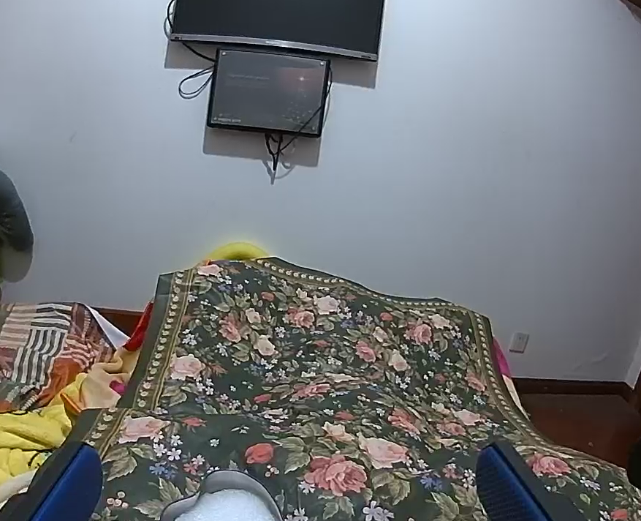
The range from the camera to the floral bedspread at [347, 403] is 56.9 centimetres.
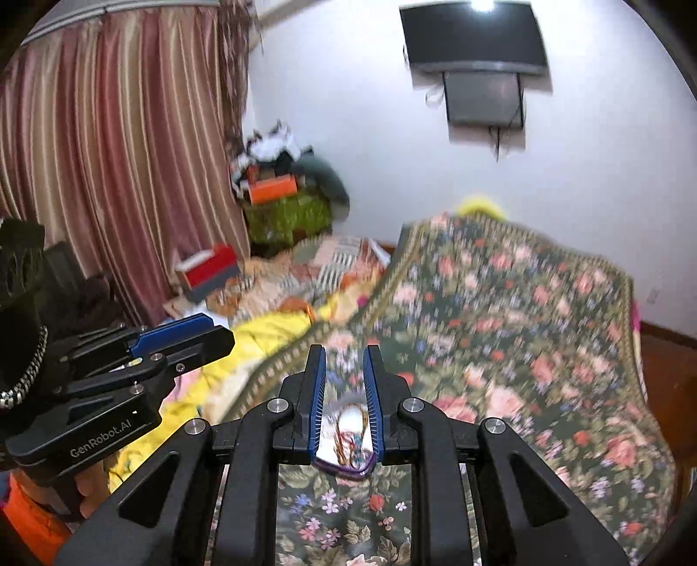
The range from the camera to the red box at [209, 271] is 109.1 centimetres.
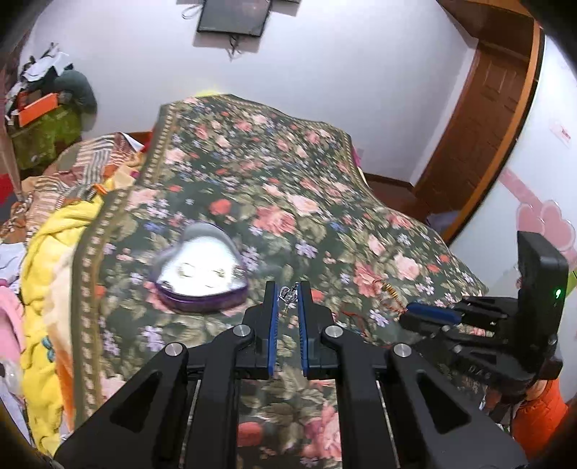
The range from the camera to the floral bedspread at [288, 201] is 34.4 centimetres.
